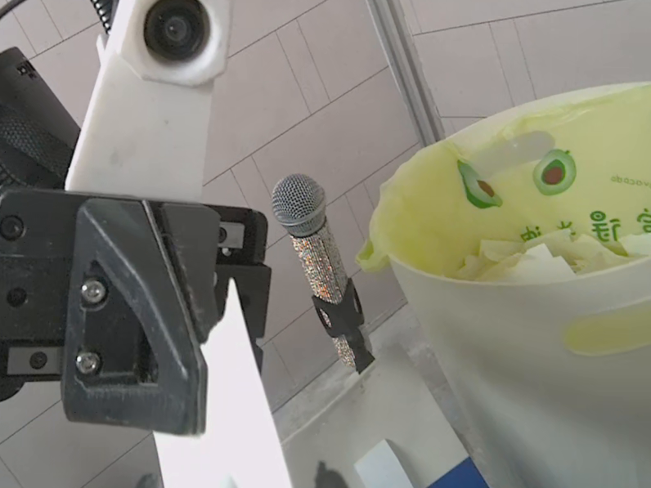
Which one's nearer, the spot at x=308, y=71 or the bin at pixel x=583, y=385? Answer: the bin at pixel x=583, y=385
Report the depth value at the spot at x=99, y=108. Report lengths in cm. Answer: 18.8 centimeters
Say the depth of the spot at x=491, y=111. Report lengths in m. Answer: 0.788 meters
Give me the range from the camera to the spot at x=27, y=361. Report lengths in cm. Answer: 19.6 centimeters
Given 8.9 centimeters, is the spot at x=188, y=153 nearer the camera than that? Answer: no
